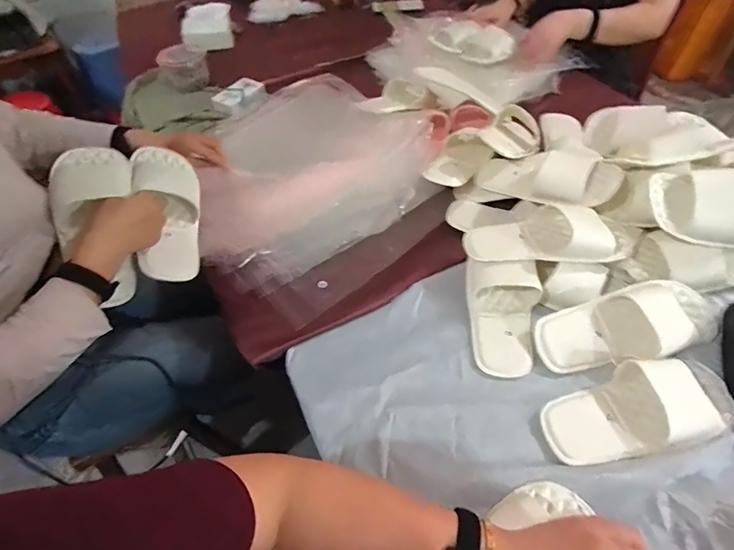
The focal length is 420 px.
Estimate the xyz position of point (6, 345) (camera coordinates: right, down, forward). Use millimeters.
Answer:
(-364, 71, 429)

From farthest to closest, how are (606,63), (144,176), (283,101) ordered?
(606,63) > (283,101) > (144,176)

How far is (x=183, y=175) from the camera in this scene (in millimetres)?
704

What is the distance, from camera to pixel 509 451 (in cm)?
50.8

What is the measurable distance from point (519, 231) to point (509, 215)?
126 mm

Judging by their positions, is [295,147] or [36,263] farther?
[295,147]

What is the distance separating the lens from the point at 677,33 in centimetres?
212.9

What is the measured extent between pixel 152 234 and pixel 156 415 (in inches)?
13.11

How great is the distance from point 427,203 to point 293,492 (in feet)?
1.736

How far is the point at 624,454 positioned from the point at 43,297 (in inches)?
27.09

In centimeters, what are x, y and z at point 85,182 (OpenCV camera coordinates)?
(-39.4, -12.9, 59.4)

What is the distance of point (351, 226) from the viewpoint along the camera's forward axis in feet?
2.371

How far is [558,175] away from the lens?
2.229 feet

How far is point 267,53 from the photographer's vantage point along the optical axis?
4.008 feet

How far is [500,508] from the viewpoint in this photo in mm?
456

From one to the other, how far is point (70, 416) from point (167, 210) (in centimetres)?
33.5

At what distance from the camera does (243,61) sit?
1199 millimetres

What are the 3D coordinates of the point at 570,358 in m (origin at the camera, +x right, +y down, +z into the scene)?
(0.266, 0.109, 0.553)

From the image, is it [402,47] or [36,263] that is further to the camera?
[402,47]

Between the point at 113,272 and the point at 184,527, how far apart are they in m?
0.383

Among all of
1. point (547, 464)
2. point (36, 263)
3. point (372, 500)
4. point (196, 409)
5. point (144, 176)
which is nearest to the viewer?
point (372, 500)

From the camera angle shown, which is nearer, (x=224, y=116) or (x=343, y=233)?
(x=343, y=233)

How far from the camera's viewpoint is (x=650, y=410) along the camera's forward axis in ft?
1.701
